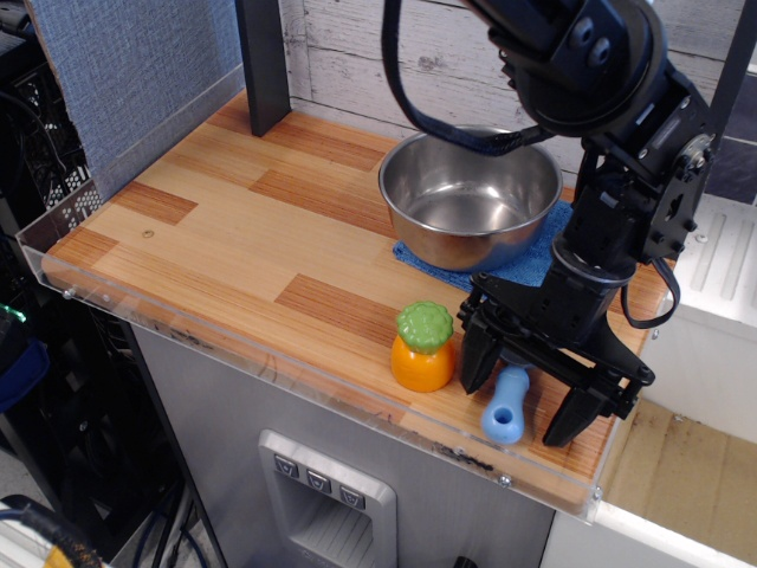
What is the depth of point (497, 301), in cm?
37.3
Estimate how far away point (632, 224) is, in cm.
30.6
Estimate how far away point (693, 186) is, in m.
0.30
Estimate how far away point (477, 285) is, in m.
0.38
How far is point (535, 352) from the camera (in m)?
0.38
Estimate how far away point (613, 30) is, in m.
0.21
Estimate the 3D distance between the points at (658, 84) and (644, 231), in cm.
10.1
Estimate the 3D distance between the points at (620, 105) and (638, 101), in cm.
0.5
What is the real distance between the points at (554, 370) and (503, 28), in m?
0.21
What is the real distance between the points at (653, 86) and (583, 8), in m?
0.04
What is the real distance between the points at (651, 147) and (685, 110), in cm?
1.8
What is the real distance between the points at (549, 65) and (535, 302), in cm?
17.0
